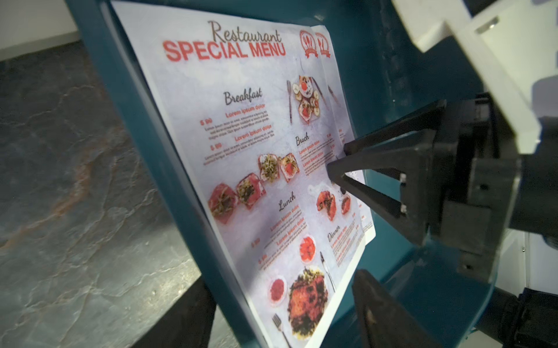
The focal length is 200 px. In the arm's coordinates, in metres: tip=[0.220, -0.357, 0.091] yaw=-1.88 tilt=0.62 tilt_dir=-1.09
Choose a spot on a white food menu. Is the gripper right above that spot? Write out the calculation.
White food menu: at (243, 79)
Spot straight below the gripper: (269, 267)
Gap right in the image ≈ -0.009 m
Gap up in the image ≈ 0.098 m
Image right, in the arm's axes = (cos(yaw), sin(yaw)) = (cos(-1.88), sin(-1.88)) = (-0.304, -0.953)
Image up, in the arm's axes = (-sin(yaw), cos(yaw)) = (0.953, -0.304)
Move = gap right × image right + gap up × image up = -0.009 × (-0.304, -0.953) + 0.098 × (0.953, -0.304) = (0.096, -0.021) m
Target = tip + move = (0.220, -0.357) + (0.096, -0.021) = (0.316, -0.378) m
Length of the move = √(0.096² + (-0.021)²) = 0.098 m
Lined up (within 0.02 m)? 0.098 ≥ 0.02, so no
